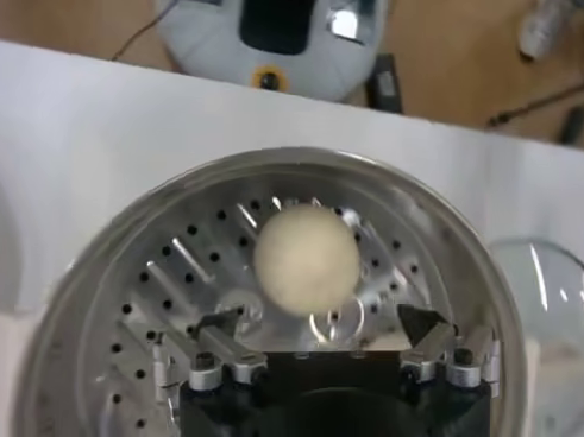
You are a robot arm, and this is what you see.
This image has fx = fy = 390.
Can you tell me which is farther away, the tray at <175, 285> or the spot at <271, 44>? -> spot at <271, 44>
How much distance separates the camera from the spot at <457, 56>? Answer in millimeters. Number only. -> 1270
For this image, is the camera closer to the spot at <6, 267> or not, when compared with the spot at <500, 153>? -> Yes
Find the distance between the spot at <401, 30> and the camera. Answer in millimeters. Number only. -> 1233
